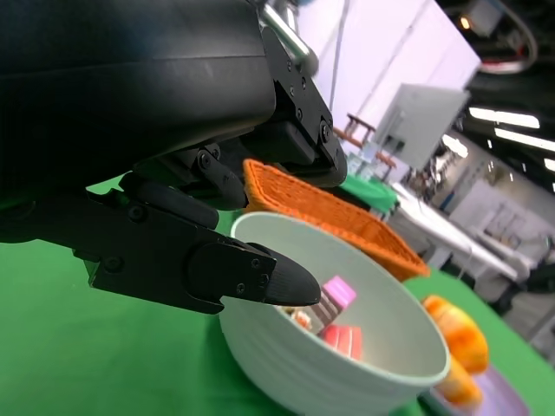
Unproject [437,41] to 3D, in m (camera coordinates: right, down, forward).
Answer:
(1.028, -1.116, 2.232)

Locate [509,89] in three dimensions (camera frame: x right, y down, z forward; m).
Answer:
(3.822, -2.011, 5.650)

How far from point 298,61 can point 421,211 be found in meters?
0.912

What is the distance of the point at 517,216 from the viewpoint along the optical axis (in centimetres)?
593.3

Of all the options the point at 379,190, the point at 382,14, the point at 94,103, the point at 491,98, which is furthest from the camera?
the point at 491,98

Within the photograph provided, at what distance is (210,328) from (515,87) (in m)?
6.955

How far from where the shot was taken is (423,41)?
86.70 inches

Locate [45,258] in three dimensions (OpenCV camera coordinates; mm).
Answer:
(-194, 41, 273)

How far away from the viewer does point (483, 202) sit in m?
6.054

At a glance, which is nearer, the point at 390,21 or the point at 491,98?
the point at 390,21

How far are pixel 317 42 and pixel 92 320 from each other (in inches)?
89.06

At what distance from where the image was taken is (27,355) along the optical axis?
201 mm

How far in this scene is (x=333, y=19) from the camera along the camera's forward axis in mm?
2115

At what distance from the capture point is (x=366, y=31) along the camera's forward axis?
213.7 cm

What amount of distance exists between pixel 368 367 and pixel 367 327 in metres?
0.169

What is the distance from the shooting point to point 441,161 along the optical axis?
6.022 metres

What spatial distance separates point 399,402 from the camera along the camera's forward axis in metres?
0.209

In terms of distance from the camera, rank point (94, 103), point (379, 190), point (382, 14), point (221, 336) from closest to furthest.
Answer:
1. point (94, 103)
2. point (221, 336)
3. point (379, 190)
4. point (382, 14)

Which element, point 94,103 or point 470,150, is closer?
point 94,103

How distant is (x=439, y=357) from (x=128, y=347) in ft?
0.761

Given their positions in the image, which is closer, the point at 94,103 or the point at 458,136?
the point at 94,103

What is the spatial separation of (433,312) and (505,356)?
0.293m

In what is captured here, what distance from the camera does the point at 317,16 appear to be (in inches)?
82.52
